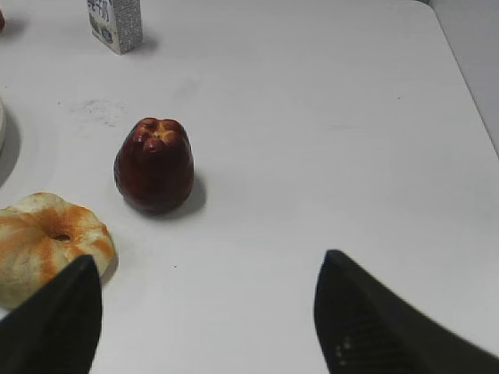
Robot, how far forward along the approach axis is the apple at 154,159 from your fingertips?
22.8 cm
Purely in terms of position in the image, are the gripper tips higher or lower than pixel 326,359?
higher
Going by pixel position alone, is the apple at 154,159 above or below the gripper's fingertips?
above
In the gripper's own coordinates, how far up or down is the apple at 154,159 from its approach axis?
4.2 cm down
